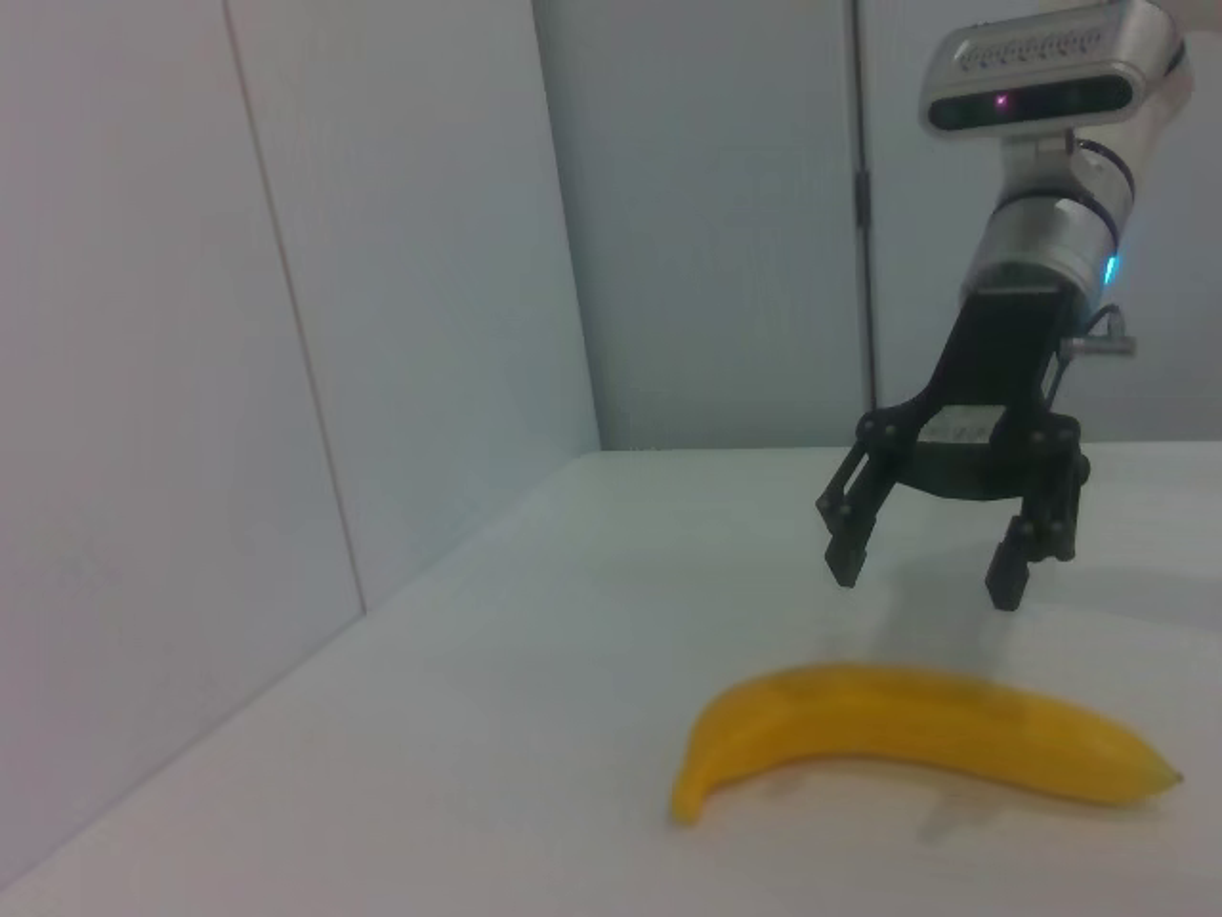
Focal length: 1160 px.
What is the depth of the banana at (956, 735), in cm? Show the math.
Real span ~ 17.2 cm
Edges: (687, 747), (1124, 729)
Span in pixels = sqrt((1124 - 687)**2 + (747 - 729)**2) = 437 px
Distance from the camera = focal length * real span / span in pixels = 1160 * 17.2 / 437 = 45.7 cm
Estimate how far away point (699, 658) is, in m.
0.615
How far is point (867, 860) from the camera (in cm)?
43.7
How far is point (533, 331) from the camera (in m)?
0.960
